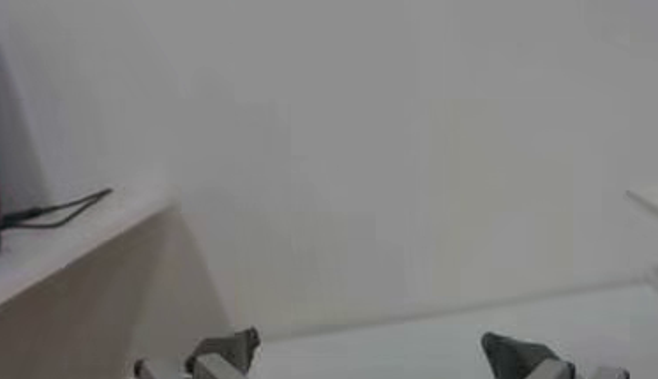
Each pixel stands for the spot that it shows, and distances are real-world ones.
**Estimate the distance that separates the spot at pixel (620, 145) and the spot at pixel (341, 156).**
About 29.4 centimetres

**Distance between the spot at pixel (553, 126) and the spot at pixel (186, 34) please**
About 41.3 centimetres

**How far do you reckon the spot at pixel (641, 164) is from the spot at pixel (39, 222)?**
About 64.6 centimetres

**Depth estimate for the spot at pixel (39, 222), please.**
About 64.3 centimetres

